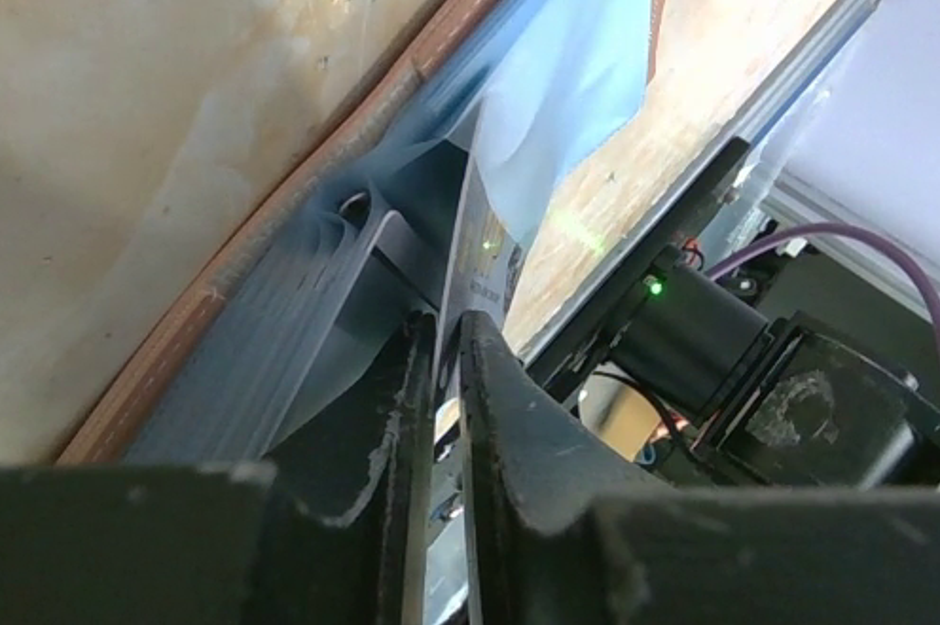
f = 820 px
The way the card at (470, 237) must go, vertically in the frame, to land at the holder at (573, 31) is up.
The sideways direction that takes the gripper away from the holder at (573, 31) is left.
